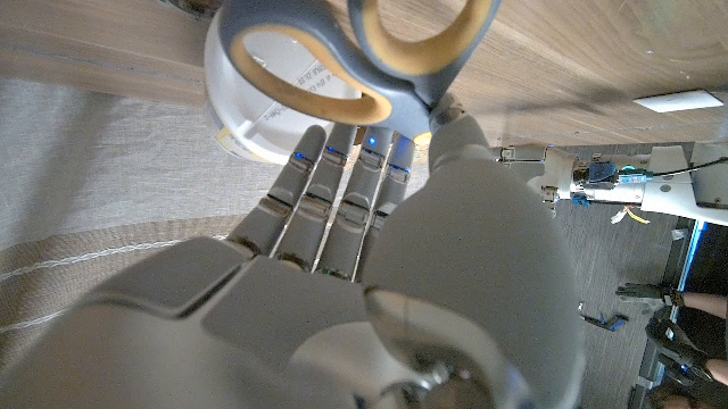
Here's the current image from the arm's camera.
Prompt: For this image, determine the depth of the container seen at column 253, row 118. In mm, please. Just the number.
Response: 163

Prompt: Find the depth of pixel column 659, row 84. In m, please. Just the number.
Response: 0.277

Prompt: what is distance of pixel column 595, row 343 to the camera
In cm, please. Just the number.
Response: 165.3

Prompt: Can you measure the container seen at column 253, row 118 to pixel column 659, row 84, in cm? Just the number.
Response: 41.5

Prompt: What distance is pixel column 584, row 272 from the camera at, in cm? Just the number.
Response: 171.1

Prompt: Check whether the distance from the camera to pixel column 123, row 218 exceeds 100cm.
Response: No

